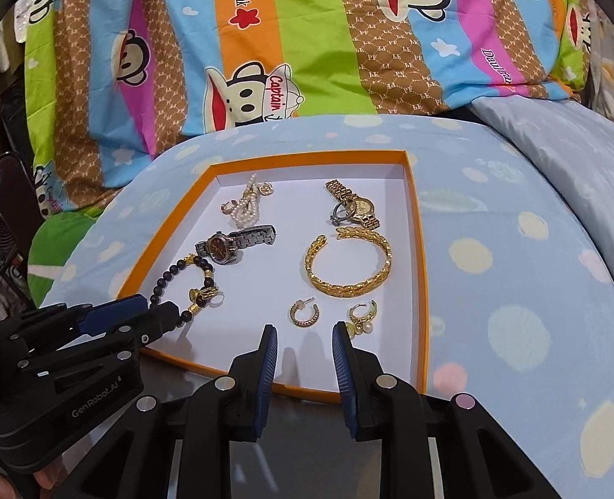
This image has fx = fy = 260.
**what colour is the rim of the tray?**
the rim is orange.

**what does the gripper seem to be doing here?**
picking up or sorting jewellery

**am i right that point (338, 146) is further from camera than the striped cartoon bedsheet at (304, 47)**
No.

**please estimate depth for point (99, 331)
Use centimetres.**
12.2

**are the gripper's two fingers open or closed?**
open

